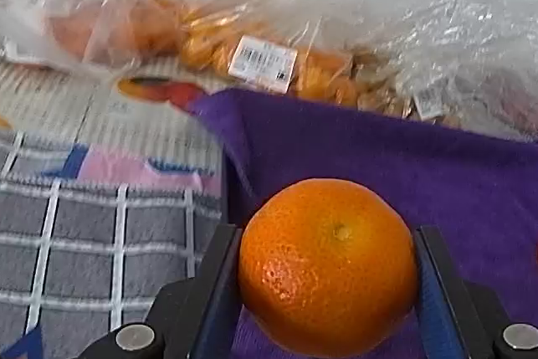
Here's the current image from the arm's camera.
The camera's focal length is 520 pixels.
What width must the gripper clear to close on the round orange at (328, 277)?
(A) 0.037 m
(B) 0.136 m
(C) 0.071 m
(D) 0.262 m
(A) 0.037 m
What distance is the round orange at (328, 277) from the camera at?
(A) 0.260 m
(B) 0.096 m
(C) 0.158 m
(B) 0.096 m
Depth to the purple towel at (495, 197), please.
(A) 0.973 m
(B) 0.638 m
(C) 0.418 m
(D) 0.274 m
(C) 0.418 m
